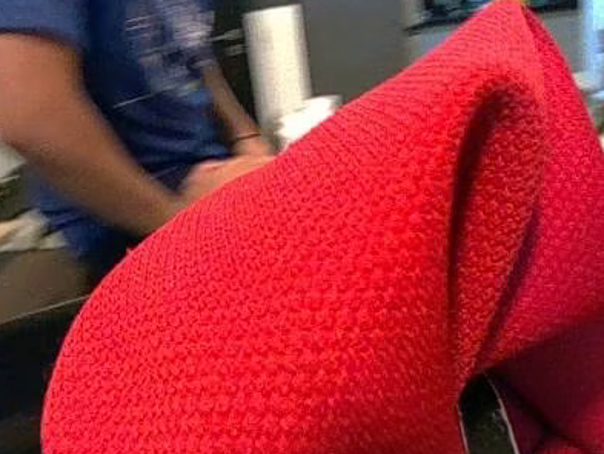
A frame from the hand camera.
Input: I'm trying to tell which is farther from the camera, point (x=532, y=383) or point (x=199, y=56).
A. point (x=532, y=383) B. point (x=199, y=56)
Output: B
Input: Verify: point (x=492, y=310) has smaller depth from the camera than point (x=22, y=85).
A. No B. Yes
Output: B
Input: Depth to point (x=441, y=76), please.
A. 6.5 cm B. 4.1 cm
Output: A
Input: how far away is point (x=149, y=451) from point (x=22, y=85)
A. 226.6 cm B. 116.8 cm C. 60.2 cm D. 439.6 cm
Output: C
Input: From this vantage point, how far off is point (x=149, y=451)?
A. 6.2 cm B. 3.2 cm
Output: A
